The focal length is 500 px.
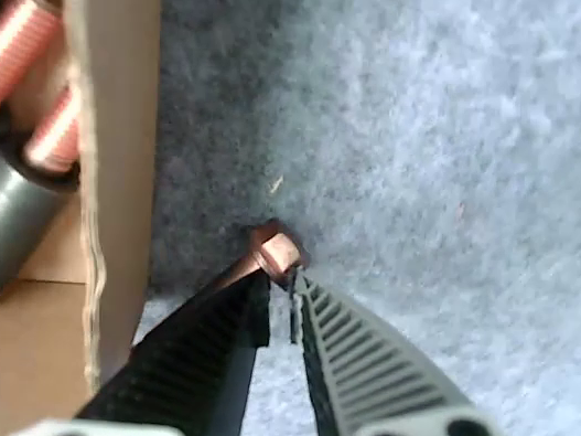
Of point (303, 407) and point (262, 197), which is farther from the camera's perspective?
point (303, 407)

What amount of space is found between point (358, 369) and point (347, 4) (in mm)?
67

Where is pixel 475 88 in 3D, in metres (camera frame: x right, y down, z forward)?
(0.038, -0.027, 0.102)

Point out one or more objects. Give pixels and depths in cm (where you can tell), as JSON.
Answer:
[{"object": "cardboard box", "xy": [114, 163]}, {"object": "grey desk", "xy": [477, 108], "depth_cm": 10.5}]

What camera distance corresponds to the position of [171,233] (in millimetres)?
116

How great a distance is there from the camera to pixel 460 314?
0.447 feet

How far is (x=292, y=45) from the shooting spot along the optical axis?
9.4 centimetres

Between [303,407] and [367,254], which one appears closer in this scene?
[367,254]

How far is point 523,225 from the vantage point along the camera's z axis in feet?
0.402

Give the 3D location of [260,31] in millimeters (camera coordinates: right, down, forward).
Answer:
(-6, -35, 92)

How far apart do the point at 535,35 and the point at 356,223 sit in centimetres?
5.4

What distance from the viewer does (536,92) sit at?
0.342ft

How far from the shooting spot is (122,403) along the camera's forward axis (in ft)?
0.280

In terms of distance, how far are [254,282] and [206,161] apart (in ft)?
0.103

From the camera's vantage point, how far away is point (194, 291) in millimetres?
125

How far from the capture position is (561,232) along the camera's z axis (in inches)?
4.94

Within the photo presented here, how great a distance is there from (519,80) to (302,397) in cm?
10.3

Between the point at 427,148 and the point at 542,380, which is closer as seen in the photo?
the point at 427,148
